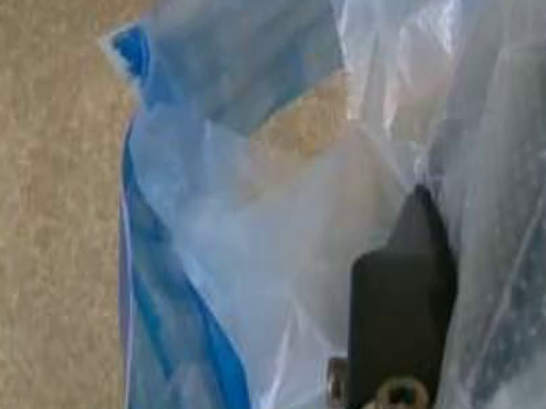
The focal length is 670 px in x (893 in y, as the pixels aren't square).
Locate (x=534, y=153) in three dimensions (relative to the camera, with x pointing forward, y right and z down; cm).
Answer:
(9.7, 4.0, -0.6)

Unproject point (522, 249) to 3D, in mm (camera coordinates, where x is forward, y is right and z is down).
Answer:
(95, 37, 5)

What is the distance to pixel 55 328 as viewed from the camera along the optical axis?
472 mm

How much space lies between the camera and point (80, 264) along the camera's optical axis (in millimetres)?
488

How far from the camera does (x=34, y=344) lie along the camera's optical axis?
1.534ft

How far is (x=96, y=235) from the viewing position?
0.495 meters

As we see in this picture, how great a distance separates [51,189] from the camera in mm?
507

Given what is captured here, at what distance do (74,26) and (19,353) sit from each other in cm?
20.1

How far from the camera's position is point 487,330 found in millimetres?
95

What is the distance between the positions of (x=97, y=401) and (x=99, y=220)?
0.099 m

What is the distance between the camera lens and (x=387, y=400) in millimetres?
98

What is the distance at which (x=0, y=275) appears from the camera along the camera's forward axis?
19.06 inches

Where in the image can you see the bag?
(491, 157)
